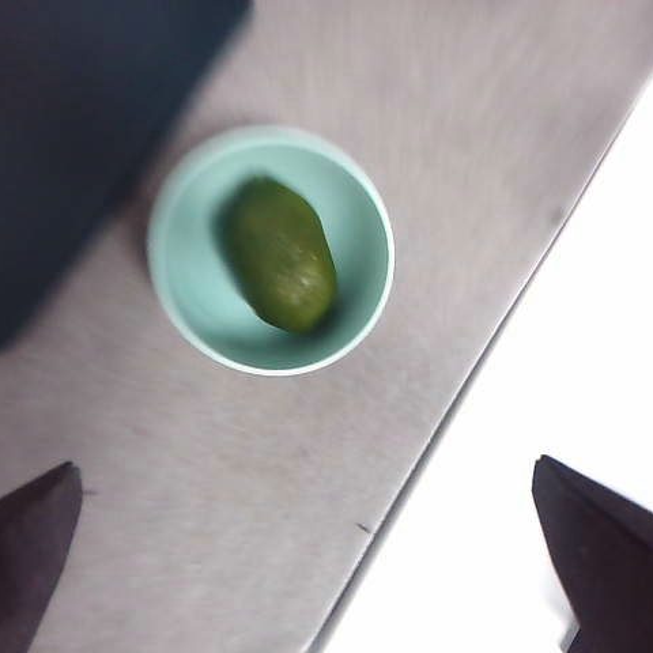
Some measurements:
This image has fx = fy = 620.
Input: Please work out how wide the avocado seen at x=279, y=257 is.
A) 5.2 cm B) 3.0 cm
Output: A
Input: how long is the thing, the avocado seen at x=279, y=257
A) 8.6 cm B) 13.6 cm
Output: A
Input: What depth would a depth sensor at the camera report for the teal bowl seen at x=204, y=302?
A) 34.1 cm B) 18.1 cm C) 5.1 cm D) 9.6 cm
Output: A
